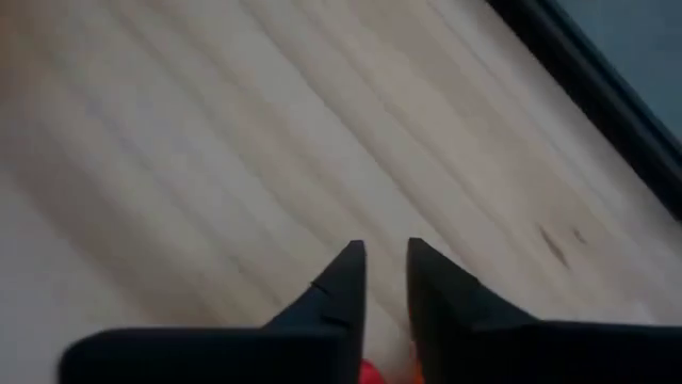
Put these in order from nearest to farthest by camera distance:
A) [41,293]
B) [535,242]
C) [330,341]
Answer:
[330,341]
[41,293]
[535,242]

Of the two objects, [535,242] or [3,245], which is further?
[535,242]

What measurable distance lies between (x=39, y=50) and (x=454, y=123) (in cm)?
22.8

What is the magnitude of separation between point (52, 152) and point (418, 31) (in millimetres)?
213

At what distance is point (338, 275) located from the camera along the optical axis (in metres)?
0.078

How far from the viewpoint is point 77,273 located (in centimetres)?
16.4

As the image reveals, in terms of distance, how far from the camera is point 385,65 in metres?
0.209

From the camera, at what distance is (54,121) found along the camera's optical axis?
0.173 metres

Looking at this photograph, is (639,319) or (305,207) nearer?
(305,207)

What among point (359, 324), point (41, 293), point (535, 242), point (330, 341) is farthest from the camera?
point (535, 242)

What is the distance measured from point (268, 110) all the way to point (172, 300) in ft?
0.359

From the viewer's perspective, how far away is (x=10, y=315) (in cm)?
15.7

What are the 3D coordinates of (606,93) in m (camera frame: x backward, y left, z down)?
(-0.220, -0.169, -0.064)

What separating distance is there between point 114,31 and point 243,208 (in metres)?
0.118

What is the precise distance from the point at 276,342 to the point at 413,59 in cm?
20.8

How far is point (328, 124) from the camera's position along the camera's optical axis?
0.197 meters

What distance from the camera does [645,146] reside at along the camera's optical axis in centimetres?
22.3

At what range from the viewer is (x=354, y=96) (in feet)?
0.662

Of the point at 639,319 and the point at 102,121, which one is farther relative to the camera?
the point at 639,319

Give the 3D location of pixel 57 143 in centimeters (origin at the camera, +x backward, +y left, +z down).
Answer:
(-17.2, 14.3, -2.5)

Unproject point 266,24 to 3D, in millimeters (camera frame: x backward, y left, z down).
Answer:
(-200, 44, -98)

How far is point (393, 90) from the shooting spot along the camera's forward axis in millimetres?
207
